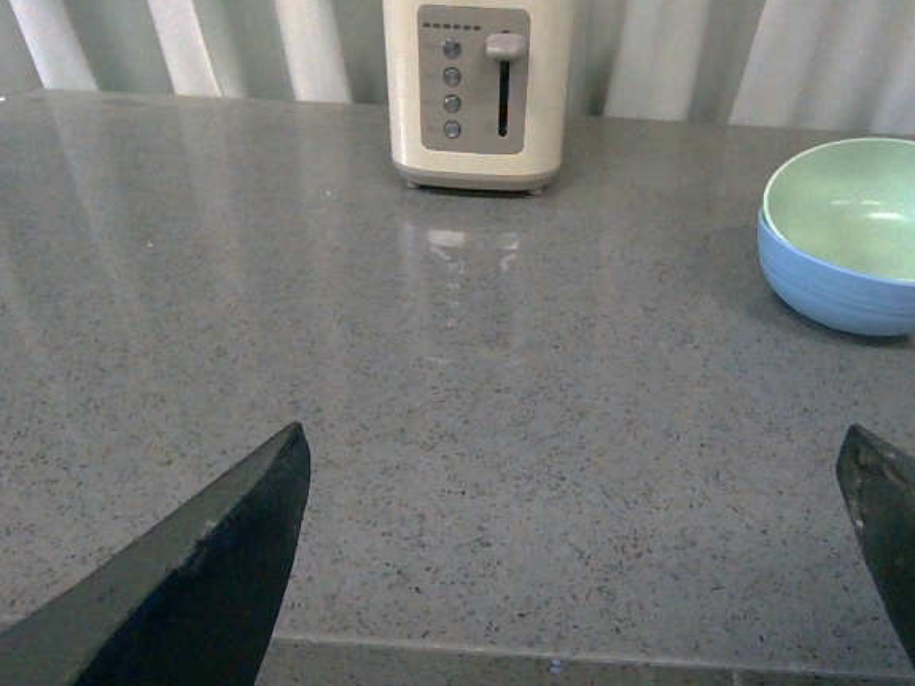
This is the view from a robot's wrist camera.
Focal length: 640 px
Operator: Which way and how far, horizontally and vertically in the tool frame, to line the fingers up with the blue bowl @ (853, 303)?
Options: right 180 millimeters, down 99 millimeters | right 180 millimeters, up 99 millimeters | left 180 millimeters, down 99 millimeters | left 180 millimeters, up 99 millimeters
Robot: right 180 millimeters, down 99 millimeters
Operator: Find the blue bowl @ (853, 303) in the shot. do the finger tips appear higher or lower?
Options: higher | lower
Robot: lower
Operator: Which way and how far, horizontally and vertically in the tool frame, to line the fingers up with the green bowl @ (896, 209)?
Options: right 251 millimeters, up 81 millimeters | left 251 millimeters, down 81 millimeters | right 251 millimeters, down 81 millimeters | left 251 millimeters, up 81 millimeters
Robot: right 251 millimeters, down 81 millimeters
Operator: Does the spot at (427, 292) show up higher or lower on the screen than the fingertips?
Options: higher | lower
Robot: higher
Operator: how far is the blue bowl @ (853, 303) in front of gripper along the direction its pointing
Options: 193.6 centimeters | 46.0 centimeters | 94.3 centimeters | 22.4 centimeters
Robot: 22.4 centimeters
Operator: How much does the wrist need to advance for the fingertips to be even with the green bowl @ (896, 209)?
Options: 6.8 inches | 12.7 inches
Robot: 12.7 inches
